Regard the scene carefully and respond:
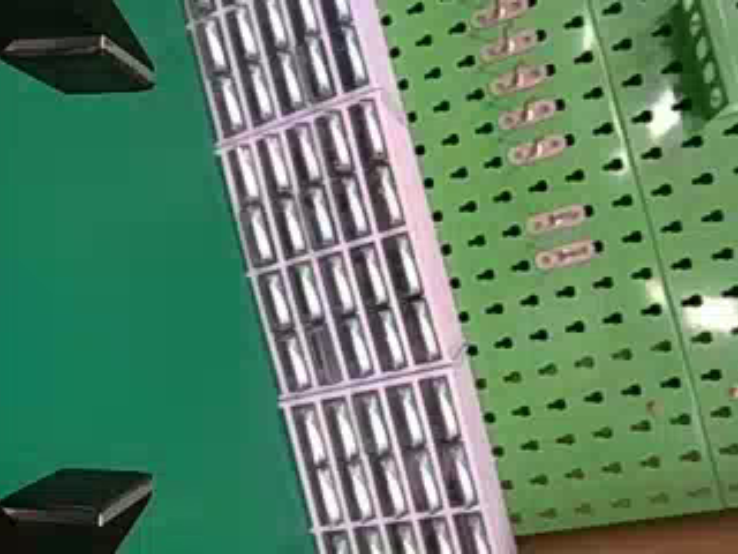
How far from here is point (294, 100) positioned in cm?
61.3

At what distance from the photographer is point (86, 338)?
426 millimetres

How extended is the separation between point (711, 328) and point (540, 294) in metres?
0.22

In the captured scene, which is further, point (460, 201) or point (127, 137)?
point (460, 201)

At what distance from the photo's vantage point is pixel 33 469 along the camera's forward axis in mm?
359

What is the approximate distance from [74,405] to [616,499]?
656mm

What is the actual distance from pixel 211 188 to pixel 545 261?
44.7 cm

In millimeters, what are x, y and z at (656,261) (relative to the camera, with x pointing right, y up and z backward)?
(378, 20, -631)

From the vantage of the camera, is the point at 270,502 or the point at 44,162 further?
the point at 270,502

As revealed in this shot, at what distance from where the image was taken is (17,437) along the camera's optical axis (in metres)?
0.36

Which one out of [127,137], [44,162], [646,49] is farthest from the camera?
[646,49]

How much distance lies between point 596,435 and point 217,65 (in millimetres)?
697

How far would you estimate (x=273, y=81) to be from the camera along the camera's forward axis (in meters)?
0.62

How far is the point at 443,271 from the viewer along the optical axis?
2.334 feet

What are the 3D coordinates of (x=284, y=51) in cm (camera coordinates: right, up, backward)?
(-10.1, 27.4, -61.4)

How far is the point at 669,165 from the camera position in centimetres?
62.2

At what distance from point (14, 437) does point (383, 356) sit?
35.2 cm

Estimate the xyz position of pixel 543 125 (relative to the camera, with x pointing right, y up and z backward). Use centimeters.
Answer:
(23.8, 20.6, -66.7)

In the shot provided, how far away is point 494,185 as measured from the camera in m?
0.69

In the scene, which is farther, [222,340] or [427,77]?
[427,77]

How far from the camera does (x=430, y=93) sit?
28.14 inches

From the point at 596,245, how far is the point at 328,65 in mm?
418

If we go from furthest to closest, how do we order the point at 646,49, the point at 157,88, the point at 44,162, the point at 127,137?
the point at 646,49 > the point at 157,88 > the point at 127,137 > the point at 44,162
